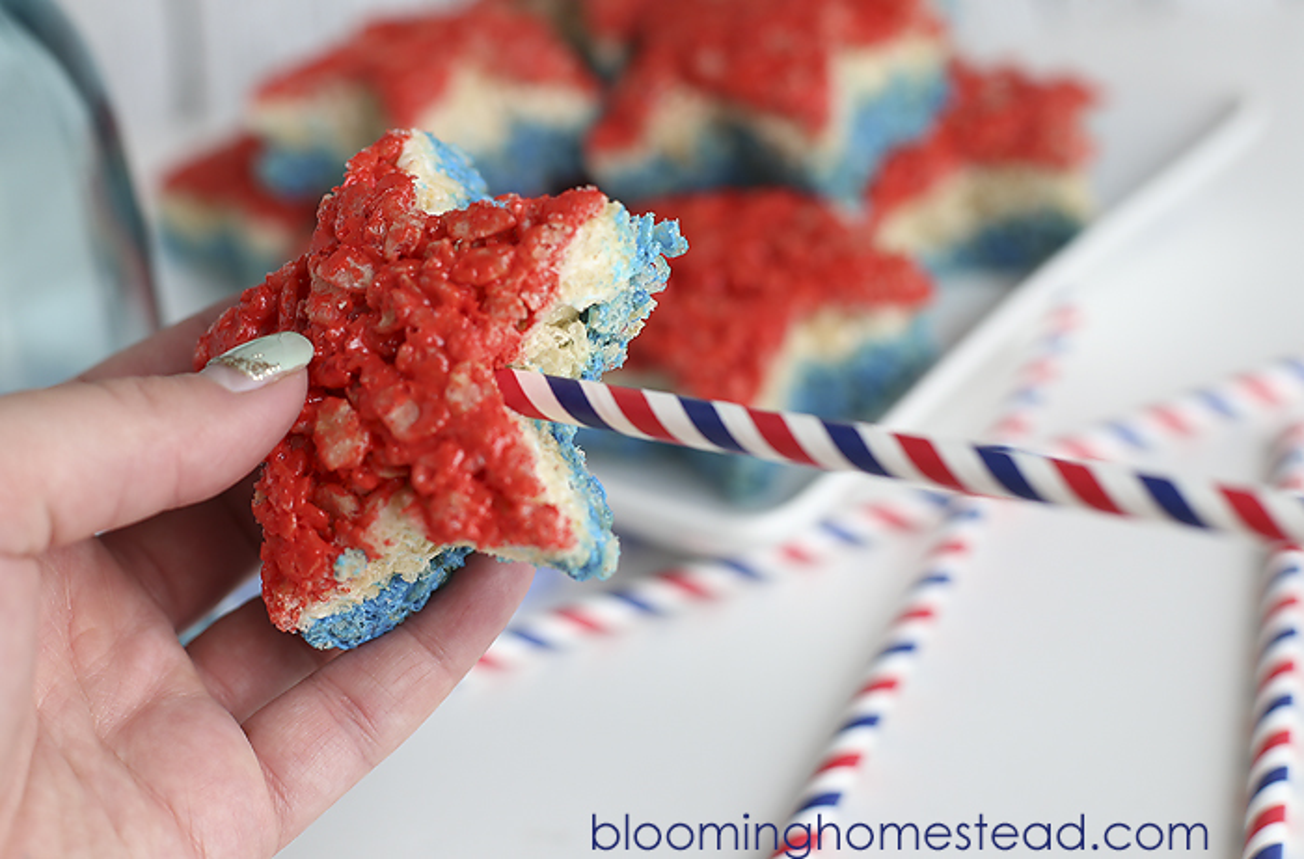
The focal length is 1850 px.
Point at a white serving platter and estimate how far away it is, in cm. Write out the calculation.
Position in the image: (964, 325)
Endpoints: (656, 543), (1254, 101)
Span in the image = √((1254 − 656)² + (543 − 101)²) = 744 px
Actual span ≈ 18.9 cm
Distance from the camera = focal length × actual span / span in the image = 1850 × 18.9 / 744 = 47.0 cm
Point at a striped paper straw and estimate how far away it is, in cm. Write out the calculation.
Position in the image: (923, 599)
Endpoints: (781, 856), (1075, 308)
Span in the image = √((1075 − 781)² + (856 − 308)²) = 622 px
Actual span ≈ 12.8 cm
Distance from the camera = focal length × actual span / span in the image = 1850 × 12.8 / 622 = 38.1 cm
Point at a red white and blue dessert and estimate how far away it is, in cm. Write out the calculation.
Position in the image: (434, 384)
Endpoints: (323, 645), (516, 198)
Span in the image = √((516 − 323)² + (645 − 198)²) = 487 px
Actual span ≈ 7.6 cm
Distance from the camera = focal length × actual span / span in the image = 1850 × 7.6 / 487 = 28.9 cm
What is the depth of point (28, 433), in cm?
27.2
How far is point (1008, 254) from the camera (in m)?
0.521
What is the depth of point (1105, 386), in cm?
45.7
